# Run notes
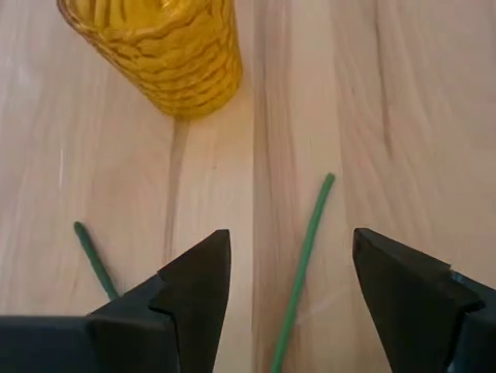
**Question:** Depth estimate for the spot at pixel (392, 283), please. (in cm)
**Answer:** 7.7 cm

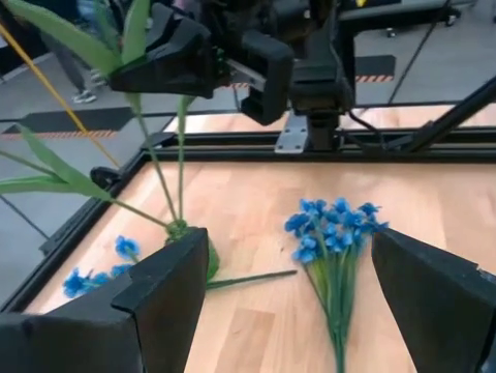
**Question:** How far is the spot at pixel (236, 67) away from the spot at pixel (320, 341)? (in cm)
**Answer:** 28.2 cm

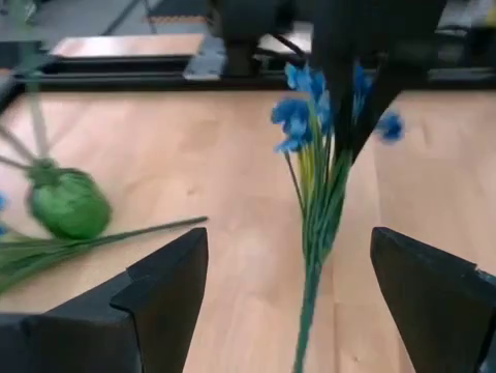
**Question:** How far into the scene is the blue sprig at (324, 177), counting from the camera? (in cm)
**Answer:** 23.4 cm

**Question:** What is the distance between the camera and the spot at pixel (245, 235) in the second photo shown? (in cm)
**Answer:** 48.8 cm

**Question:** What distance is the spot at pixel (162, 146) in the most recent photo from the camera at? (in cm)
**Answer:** 43.5 cm

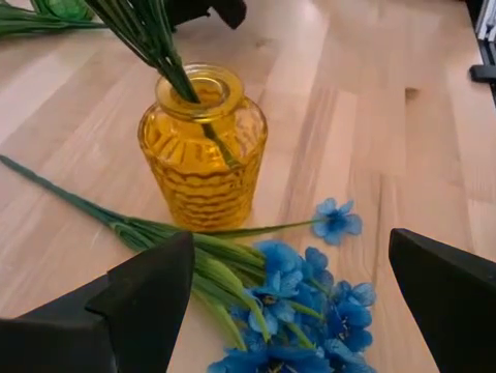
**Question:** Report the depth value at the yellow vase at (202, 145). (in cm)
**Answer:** 17.7 cm

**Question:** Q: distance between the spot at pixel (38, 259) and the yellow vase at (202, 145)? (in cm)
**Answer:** 13.8 cm

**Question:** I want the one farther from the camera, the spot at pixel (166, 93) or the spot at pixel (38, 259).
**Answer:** The spot at pixel (38, 259)

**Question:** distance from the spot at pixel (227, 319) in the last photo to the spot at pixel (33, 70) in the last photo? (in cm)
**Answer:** 32.7 cm

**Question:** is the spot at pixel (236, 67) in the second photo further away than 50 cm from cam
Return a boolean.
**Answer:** False

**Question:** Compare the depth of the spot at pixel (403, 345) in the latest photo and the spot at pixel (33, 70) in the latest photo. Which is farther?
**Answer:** The spot at pixel (33, 70) in the latest photo

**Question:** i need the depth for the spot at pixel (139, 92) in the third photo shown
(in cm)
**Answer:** 52.7 cm

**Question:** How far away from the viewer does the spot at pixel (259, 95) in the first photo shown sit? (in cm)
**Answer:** 19.4 cm

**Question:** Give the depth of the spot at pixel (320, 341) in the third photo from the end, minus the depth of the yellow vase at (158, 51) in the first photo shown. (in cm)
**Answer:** 21.0 cm

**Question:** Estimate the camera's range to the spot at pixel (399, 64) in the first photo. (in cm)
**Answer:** 18.7 cm

